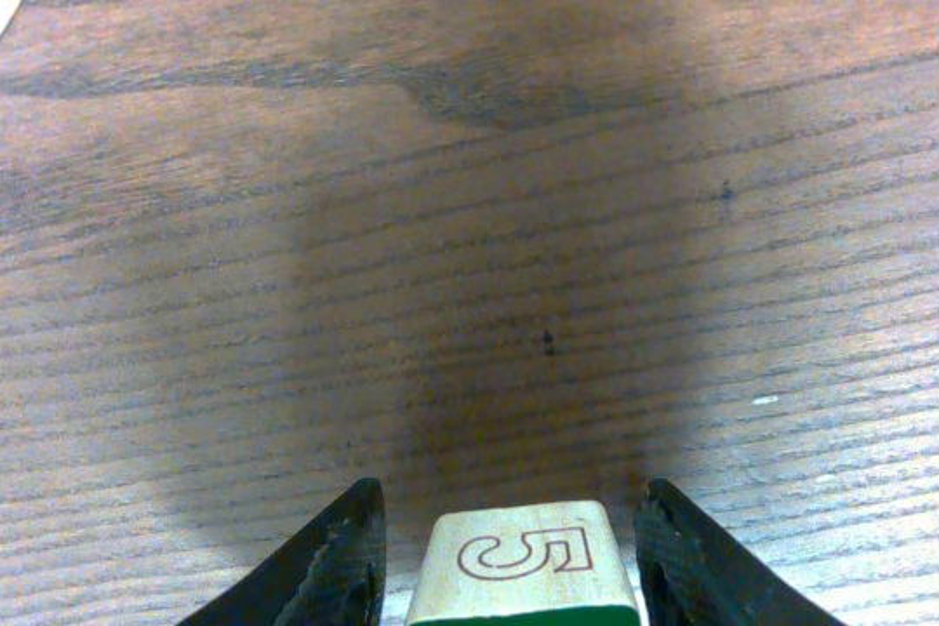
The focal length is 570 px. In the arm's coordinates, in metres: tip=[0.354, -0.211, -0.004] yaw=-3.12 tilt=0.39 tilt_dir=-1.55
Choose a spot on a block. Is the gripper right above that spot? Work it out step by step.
Block: pixel (522, 562)
Where the gripper would land: (499, 513)
Error right in the picture: about 0.003 m
Error up in the picture: about 0.000 m
Picture right, in the arm's axes = (cos(yaw), sin(yaw)) = (cos(-3.12), sin(-3.12)) = (-1.000, -0.022)
Picture up, in the arm's axes = (-sin(yaw), cos(yaw)) = (0.022, -1.000)
Move = error right * picture right + error up * picture up = 0.003 * (-1.000, -0.022) + 0.000 * (0.022, -1.000) = (-0.003, 0.000) m
Target = tip + move = (0.354, -0.211) + (-0.003, 0.000) = (0.351, -0.211) m
Length of the move = sqrt((-0.003)^2 + 0.000^2) = 0.003 m
Lined up (within 0.02 m)? 0.003 < 0.02, so yes
